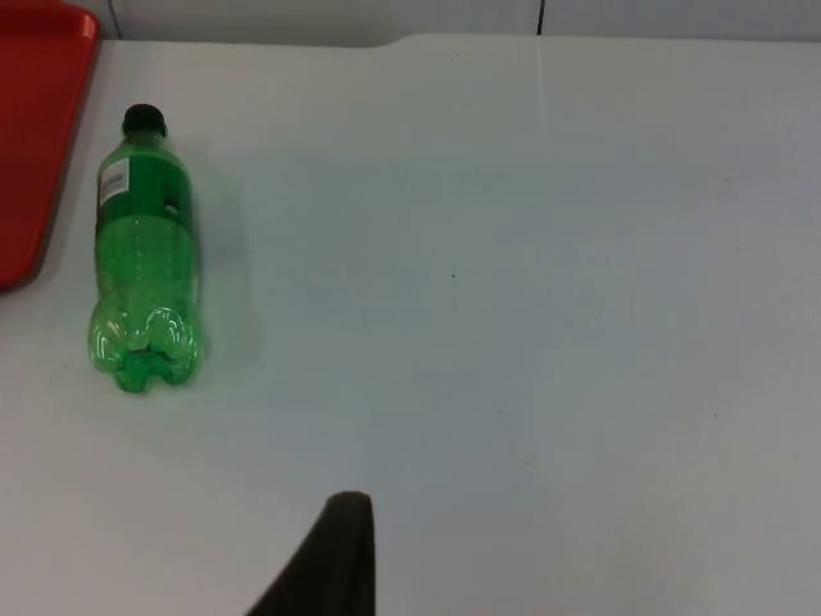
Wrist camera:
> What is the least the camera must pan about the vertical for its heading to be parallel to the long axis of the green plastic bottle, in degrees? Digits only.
10
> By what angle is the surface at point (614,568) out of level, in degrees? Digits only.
0
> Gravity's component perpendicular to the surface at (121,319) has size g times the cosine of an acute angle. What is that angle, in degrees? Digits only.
24
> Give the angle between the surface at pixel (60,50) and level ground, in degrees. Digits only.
2
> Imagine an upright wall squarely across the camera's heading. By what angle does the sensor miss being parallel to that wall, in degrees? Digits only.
49
